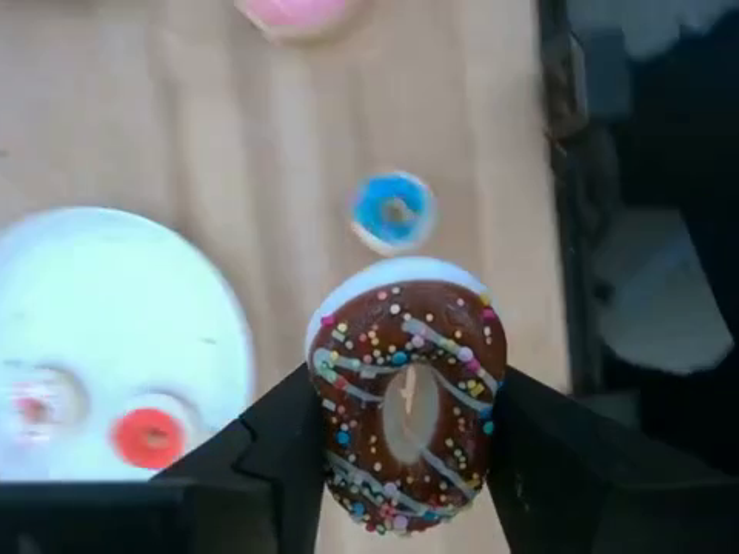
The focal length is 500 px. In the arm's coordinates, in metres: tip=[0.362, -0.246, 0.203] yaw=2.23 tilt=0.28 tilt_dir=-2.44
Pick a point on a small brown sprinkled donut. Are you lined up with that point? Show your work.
Small brown sprinkled donut: at (408, 403)
Spot straight below the gripper: (394, 368)
Offset right in the image ≈ 0.001 m
Offset up in the image ≈ -0.001 m
Image right, in the arm's axes = (cos(yaw), sin(yaw)) = (cos(2.23), sin(2.23)) = (-0.612, 0.790)
Image up, in the arm's axes = (-sin(yaw), cos(yaw)) = (-0.790, -0.612)
Move = offset right · image right + offset up · image up = 0.001 · (-0.612, 0.790) + (-0.001) · (-0.790, -0.612) = (0.000, 0.001) m
Target = tip + move = (0.362, -0.246) + (0.000, 0.001) = (0.362, -0.245) m
Distance to move = √(0.000² + 0.001²) = 0.001 m
Lined up (within 0.02 m)? 0.001 < 0.02, so yes
